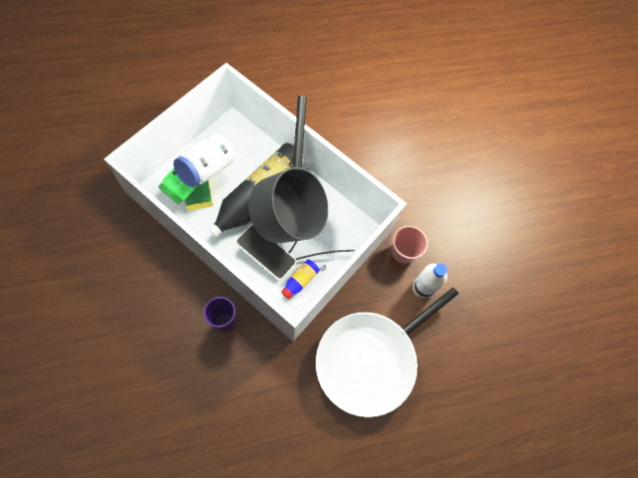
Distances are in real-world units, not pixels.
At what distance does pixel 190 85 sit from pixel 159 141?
0.282 m

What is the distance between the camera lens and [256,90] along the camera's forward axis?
127.1cm

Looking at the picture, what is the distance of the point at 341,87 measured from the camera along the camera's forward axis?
1.504m

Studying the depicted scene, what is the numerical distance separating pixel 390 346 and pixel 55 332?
2.629 feet

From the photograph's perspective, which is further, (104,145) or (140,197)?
(104,145)

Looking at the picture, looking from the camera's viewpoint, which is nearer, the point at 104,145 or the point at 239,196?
the point at 239,196

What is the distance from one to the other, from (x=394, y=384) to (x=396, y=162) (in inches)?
24.41

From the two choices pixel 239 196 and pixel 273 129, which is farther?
pixel 273 129

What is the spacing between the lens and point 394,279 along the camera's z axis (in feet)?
4.216

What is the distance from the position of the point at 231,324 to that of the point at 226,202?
30.6 centimetres

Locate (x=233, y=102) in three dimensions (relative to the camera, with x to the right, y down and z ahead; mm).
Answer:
(-243, -391, 1413)

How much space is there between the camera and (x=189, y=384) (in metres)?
1.153

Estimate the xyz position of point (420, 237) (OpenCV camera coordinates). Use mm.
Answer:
(262, -4, 1271)

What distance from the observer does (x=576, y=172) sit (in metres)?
1.450

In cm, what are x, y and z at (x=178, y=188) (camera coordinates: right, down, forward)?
(-34.9, -12.5, 123.5)

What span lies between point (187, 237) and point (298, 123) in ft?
1.212

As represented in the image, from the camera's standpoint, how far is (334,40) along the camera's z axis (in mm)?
1571

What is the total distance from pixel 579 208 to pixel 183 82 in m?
1.214

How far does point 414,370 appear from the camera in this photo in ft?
3.804

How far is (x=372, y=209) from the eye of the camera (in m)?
1.301

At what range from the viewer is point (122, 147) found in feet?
3.873
